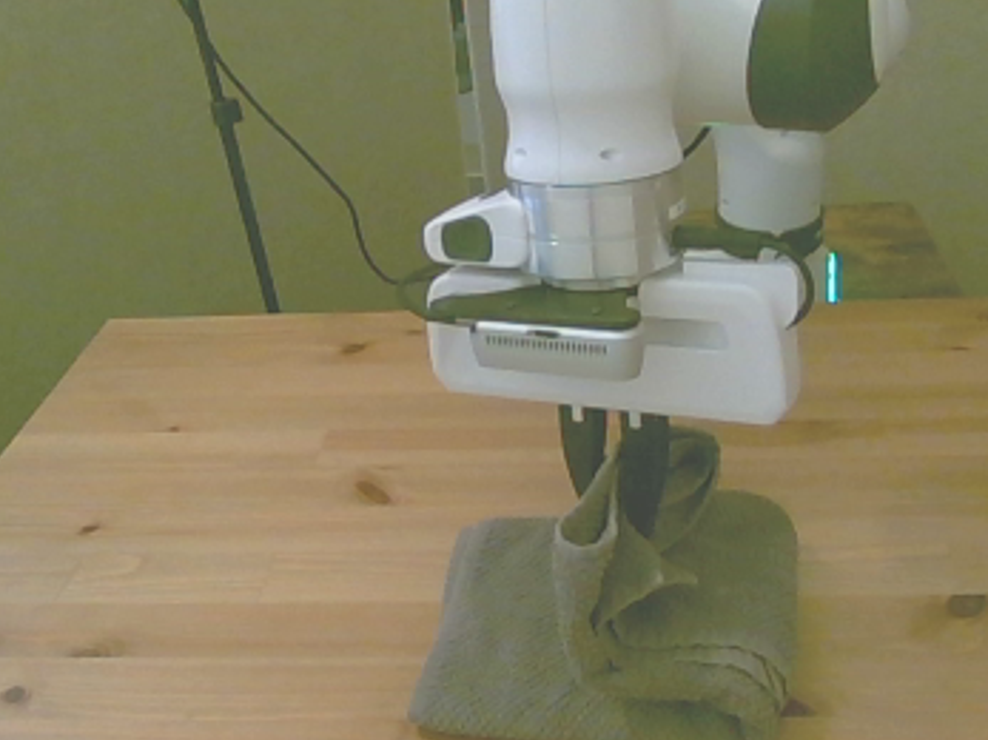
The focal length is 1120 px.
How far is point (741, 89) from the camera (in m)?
0.558
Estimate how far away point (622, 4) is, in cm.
48.8
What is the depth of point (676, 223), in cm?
55.2
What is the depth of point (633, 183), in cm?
52.4
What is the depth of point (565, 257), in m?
0.533
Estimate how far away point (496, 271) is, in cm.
57.0
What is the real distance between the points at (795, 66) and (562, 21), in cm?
12.1
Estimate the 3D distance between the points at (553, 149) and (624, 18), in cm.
6.6
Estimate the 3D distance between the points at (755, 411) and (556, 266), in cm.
12.1
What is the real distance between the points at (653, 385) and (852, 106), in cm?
17.2
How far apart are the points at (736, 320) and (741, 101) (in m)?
0.114
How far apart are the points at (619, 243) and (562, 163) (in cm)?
4.6
